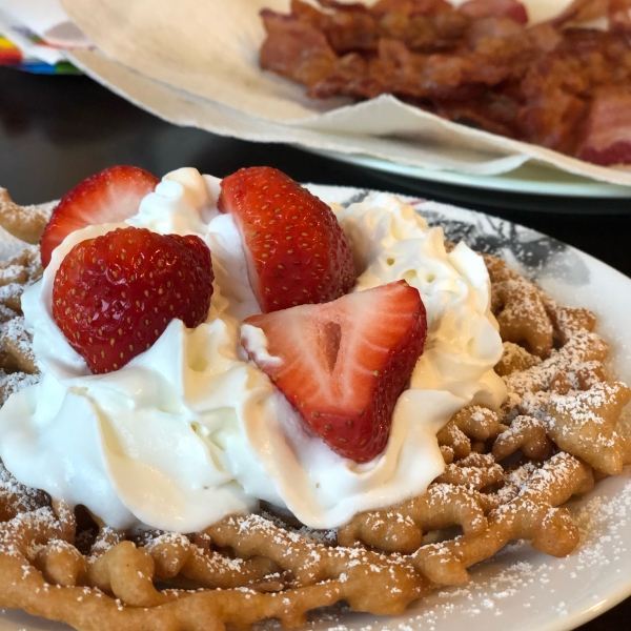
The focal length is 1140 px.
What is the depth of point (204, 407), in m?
0.21
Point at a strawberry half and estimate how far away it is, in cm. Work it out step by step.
Location: (346, 363)
Edge pixels: (298, 409), (418, 291)
Apparent size = √((418 - 298)² + (409 - 291)²) = 168 px
Real size ≈ 3.1 cm
Depth = focal length · real size / apparent size = 1140 · 3.1 / 168 = 21.0 cm
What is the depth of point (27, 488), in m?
0.21
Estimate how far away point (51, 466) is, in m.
0.21
